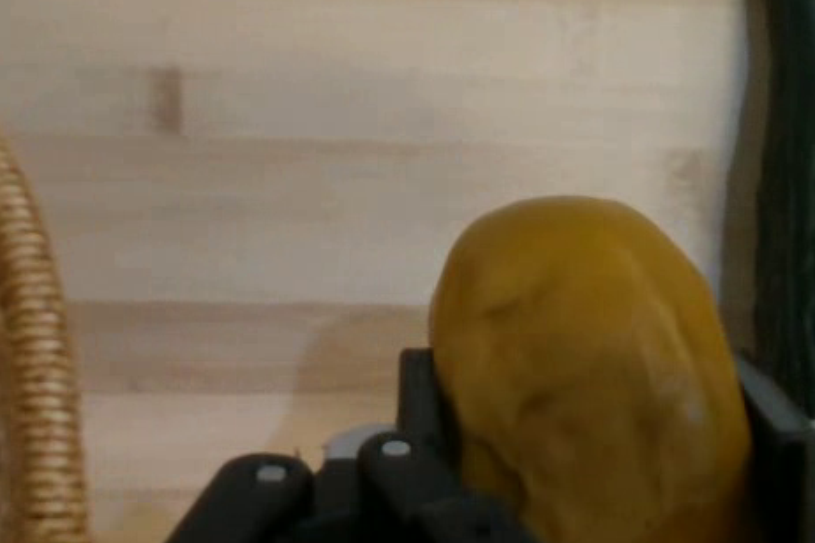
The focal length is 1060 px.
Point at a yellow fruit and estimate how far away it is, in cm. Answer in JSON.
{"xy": [586, 371], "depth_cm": 15.0}
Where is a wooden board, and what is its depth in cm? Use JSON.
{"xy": [261, 80], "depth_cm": 29.6}
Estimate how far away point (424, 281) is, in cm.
28.0
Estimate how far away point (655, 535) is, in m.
0.144
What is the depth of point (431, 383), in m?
0.165
